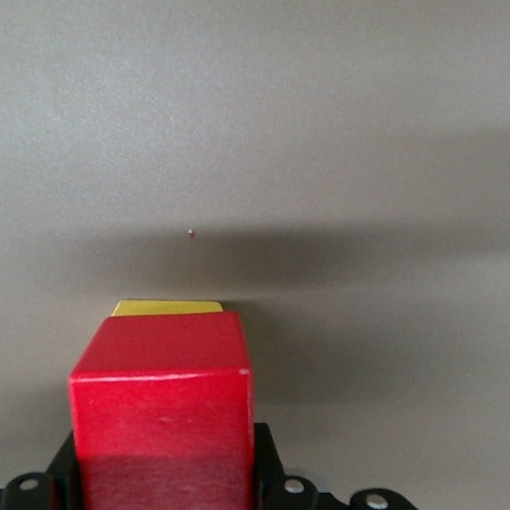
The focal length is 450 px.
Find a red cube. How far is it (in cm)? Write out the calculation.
Pixel: (159, 385)
Opposite edges: (73, 422), (251, 415)
Apparent size = √((251 − 73)² + (422 − 415)²) = 178 px
Actual size ≈ 4.8 cm
Distance from the camera = focal length × actual size / apparent size = 450 × 4.8 / 178 = 12.1 cm
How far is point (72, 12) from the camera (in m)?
0.187
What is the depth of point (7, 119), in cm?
19.5
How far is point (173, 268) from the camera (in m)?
0.211
